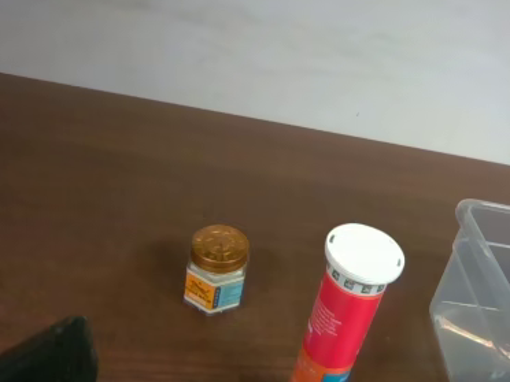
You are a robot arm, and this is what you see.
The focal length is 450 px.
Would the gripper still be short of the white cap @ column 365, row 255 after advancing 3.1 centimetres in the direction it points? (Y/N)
Y.

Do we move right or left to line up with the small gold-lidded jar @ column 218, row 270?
Left.

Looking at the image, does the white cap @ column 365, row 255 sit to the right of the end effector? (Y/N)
Y.

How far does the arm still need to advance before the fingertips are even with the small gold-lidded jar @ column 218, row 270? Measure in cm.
About 16.6 centimetres.

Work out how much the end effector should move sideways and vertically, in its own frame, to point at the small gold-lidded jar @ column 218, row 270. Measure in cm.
Left 6.2 centimetres, then down 11.0 centimetres.

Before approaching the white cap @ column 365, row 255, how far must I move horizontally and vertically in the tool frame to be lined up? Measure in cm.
Right 2.2 centimetres, then down 3.5 centimetres.

